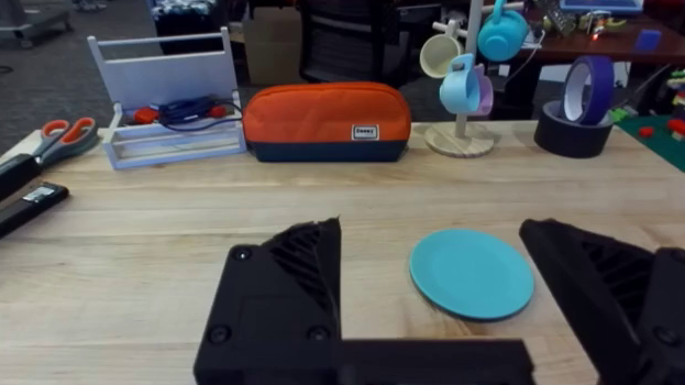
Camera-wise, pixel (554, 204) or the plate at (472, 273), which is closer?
plate at (472, 273)
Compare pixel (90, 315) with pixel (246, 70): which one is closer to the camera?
pixel (90, 315)
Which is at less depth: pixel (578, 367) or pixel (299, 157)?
pixel (578, 367)
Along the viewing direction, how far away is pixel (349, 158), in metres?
0.563
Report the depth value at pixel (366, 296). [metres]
0.371
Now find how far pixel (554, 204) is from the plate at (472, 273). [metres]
0.171
